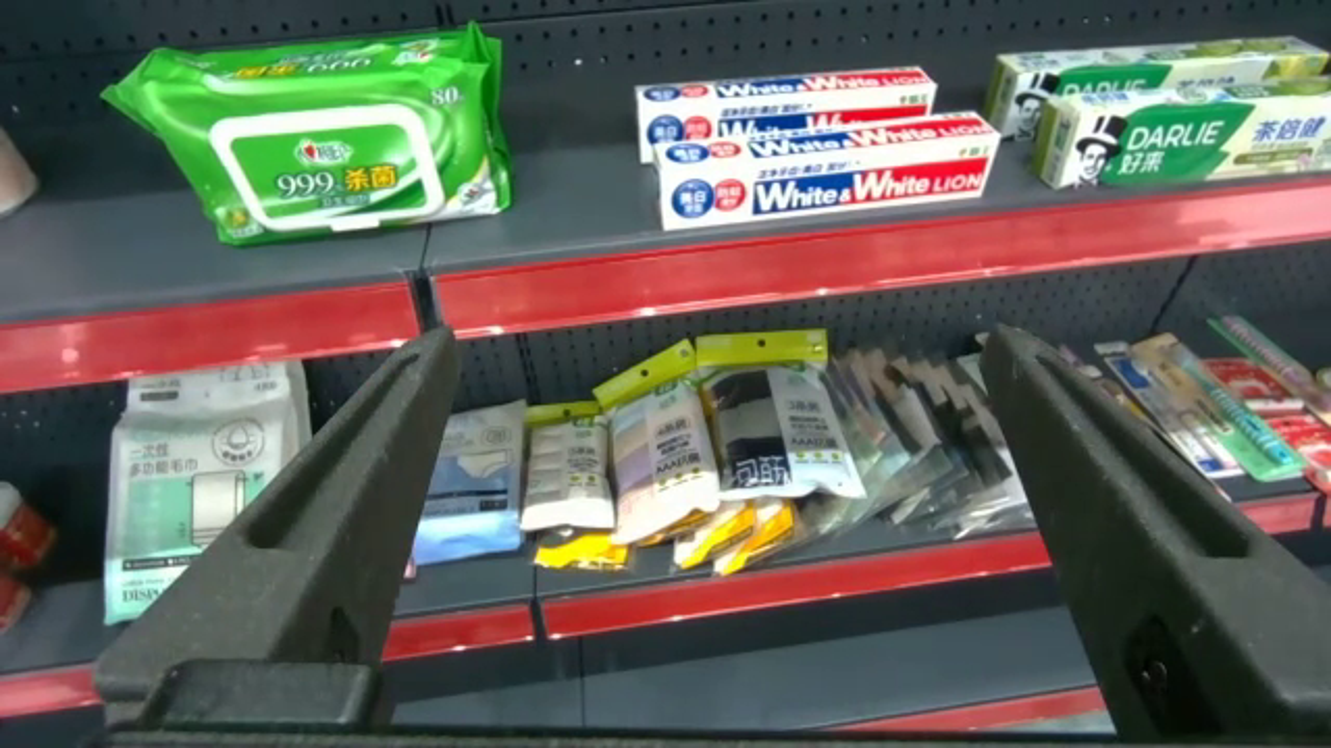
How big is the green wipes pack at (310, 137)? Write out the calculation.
Physical span: about 18.3 cm
Edges: (169, 149), (497, 123)
Span in the image = sqrt((497 - 169)^2 + (149 - 123)^2) = 329 px
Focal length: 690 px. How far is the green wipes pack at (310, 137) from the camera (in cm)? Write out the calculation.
Distance from the camera = focal length * physical span / span in the image = 690 * 18.3 / 329 = 38.4 cm
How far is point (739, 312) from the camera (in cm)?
81.9
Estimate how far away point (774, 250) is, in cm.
41.9
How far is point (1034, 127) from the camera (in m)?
0.489
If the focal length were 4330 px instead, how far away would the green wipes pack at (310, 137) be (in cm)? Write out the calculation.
Distance from the camera = focal length * physical span / span in the image = 4330 * 18.3 / 329 = 240.8 cm
